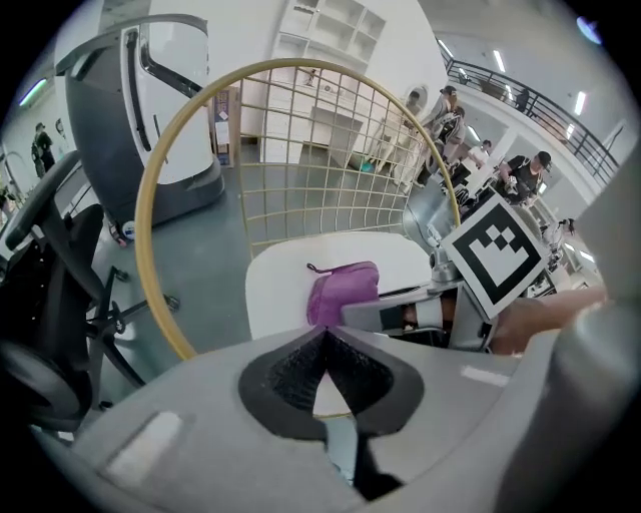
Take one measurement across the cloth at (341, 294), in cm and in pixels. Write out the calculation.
Real size ≈ 8.5 cm
Opposite edges: (310, 294), (378, 294)
Apparent size = 378 - 310 = 68 px
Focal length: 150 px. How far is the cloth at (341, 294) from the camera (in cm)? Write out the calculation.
Distance = focal length * real size / apparent size = 150 * 8.5 / 68 = 18.8 cm
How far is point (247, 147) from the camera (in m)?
1.409
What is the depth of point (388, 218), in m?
1.346
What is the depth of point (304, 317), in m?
0.185
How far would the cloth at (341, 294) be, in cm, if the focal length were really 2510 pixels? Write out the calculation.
Distance = focal length * real size / apparent size = 2510 * 8.5 / 68 = 313.8 cm
